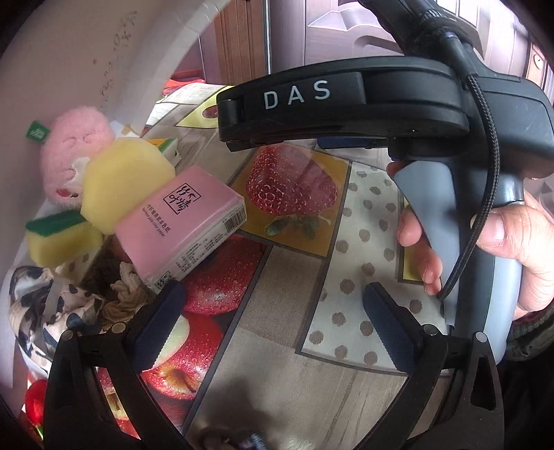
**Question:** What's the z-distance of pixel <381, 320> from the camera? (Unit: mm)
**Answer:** Somewhere near 86mm.

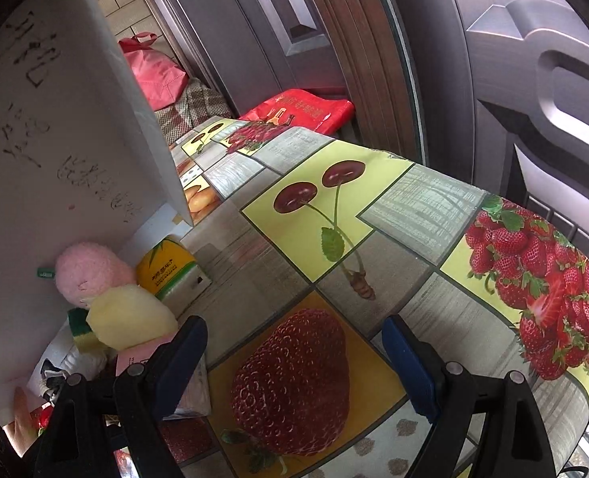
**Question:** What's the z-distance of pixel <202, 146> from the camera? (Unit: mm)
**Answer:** Somewhere near 443mm.

